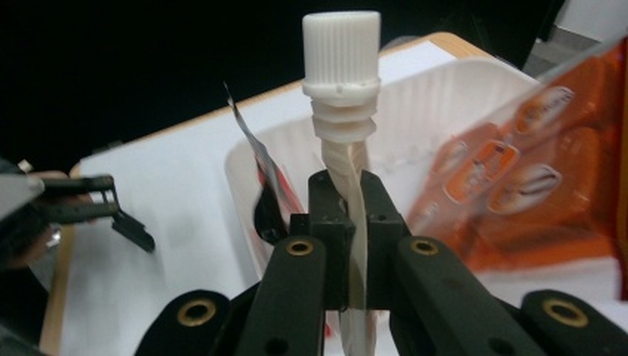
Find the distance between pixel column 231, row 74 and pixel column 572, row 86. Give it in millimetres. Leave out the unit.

1013

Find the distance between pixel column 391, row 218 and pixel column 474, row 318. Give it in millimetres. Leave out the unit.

33

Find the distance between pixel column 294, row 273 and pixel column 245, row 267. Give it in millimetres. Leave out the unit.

224

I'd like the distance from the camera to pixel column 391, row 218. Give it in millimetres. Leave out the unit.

81

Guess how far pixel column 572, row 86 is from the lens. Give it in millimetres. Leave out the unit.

188

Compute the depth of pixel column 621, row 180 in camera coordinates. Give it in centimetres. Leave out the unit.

12.4

